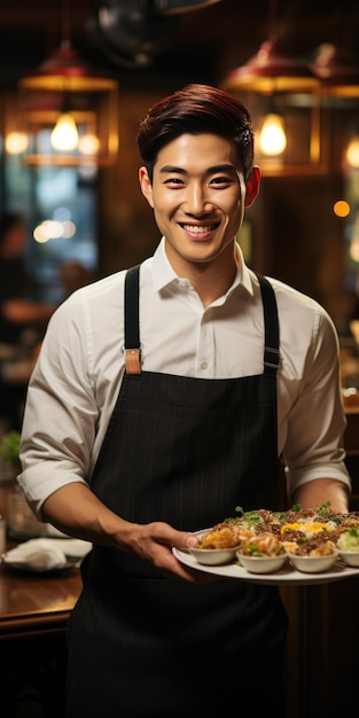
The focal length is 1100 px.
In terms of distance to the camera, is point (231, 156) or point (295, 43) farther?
point (295, 43)

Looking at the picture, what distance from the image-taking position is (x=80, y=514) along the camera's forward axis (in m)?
2.19

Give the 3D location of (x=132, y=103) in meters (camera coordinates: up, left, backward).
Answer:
(2.40, 0.44, -10.34)

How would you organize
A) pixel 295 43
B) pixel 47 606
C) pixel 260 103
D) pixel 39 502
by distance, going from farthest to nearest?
pixel 295 43, pixel 260 103, pixel 47 606, pixel 39 502

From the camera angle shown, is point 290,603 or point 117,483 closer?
point 117,483

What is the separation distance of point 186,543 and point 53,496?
366mm

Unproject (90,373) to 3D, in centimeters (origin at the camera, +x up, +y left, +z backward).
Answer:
(-3, 19, -232)

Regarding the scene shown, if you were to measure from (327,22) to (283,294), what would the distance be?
21.0ft

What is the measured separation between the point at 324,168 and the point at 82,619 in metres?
3.29

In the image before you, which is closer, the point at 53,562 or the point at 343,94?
the point at 53,562

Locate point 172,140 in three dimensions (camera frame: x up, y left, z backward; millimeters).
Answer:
(452, 14, -2277)

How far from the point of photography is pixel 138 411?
7.66 ft

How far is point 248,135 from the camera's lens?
232 cm

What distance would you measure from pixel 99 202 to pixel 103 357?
27.7ft

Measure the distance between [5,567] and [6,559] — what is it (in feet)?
0.21

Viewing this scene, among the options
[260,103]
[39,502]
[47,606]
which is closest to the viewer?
[39,502]

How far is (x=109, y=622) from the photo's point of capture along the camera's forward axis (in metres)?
2.35

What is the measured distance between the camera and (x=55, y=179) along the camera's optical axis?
34.9ft

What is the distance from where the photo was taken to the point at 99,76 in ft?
17.5

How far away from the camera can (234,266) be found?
2.44 meters

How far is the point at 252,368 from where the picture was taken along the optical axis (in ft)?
7.86

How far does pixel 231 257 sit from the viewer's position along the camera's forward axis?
2410 millimetres

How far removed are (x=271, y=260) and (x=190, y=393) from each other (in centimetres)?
715
